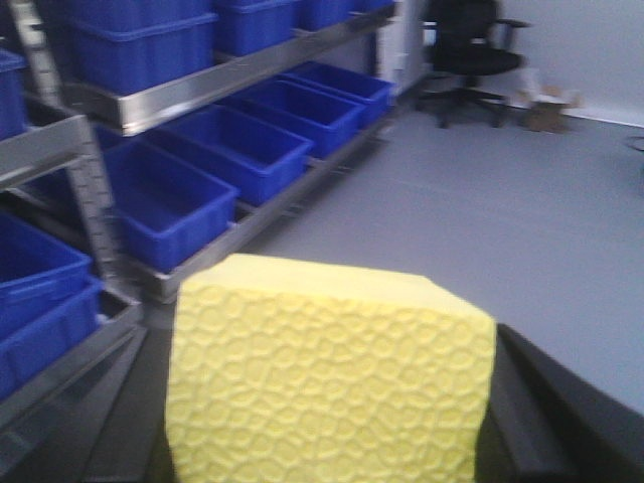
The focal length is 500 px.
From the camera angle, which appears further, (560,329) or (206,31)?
(560,329)

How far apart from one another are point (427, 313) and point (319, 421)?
0.086 feet

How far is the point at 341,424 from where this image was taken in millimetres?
87

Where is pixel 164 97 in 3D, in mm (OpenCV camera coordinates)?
(-418, -346, 1343)

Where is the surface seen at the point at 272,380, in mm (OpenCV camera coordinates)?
(-8, 26, 86)

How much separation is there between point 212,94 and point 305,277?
151.6 centimetres

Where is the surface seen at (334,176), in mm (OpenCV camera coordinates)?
(64, -263, 2616)

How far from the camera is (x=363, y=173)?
2.650m

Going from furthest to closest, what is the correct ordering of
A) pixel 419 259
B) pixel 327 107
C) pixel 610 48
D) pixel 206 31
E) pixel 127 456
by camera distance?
pixel 610 48, pixel 327 107, pixel 419 259, pixel 206 31, pixel 127 456

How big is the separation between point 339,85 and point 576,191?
1.328 m

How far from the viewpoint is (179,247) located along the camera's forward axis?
154.8 cm

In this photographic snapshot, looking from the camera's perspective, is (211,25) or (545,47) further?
(545,47)

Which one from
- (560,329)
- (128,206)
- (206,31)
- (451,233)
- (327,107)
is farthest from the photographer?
(327,107)

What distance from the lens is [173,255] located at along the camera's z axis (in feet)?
5.050

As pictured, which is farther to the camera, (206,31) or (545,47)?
(545,47)

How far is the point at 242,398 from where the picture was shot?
86mm

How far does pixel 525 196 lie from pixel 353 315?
2.505 metres

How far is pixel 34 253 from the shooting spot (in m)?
1.289

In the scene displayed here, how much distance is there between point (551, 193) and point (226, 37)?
5.486 feet

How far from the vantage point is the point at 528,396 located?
0.090 m

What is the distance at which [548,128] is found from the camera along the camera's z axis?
312.6 cm

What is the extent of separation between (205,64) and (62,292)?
2.410 feet

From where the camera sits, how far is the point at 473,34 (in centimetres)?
311.3
